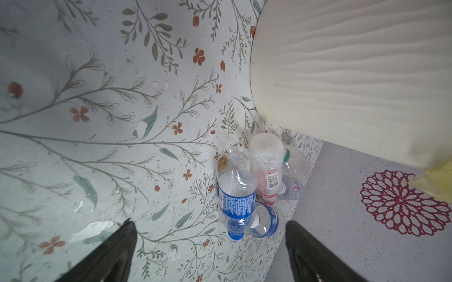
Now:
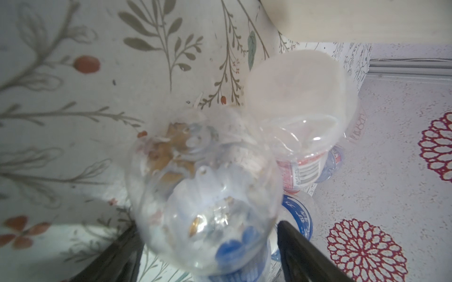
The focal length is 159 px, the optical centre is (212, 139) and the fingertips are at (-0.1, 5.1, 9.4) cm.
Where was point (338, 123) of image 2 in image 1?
[279, 158]
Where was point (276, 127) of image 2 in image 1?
[260, 156]
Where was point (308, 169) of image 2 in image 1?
[273, 177]
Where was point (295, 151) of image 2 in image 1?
[266, 166]
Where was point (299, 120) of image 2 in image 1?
[267, 155]
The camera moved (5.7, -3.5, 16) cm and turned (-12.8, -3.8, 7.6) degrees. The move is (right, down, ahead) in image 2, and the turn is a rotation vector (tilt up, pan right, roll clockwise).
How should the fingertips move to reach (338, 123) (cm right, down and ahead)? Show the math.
Match in image 1: (279, 158)
Lens distortion: small
With the camera's turn undone = (279, 158) rotated by (12.8, 3.8, -7.6) degrees = (292, 112)
Parallax in x = 292 - 338 = -46 px
Pixels from centre = 292 - 212 = 80 px
Depth = (focal length * move right - pixels from centre * move ahead) / parallax = (159 * 5.7 - 80 * 16) / (-46) = (906.3 - 1280) / (-46) = -373.7 / (-46) = 8.1 cm
Right of the camera = (x - centre x) * depth / focal length = (338 - 212) * 8.1 / 159 = 6.4 cm
Down from the camera = (y - centre y) * depth / focal length = (123 - 139) * 8.1 / 159 = -0.8 cm
From the fingertips = (right, down, depth) - fingertips = (6.4, -0.8, 8.1) - (-0.1, 5.1, 9.4) = (6.5, -5.9, -1.3) cm
Between the fingers? no
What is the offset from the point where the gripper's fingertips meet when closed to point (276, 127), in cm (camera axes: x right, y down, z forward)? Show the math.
Match in image 1: (260, 156)
Lens distortion: small, but non-square pixels can throw off triangulation
Estimated depth ≈ 8.5 cm
Right of the camera = (x - centre x) * depth / focal length = (276 - 212) * 8.5 / 159 = 3.4 cm
Down from the camera = (y - centre y) * depth / focal length = (127 - 139) * 8.5 / 159 = -0.6 cm
From the fingertips = (right, down, depth) - fingertips = (3.4, -0.6, 8.5) - (-0.1, 5.1, 9.4) = (3.5, -5.7, -0.9) cm
Between the fingers? no
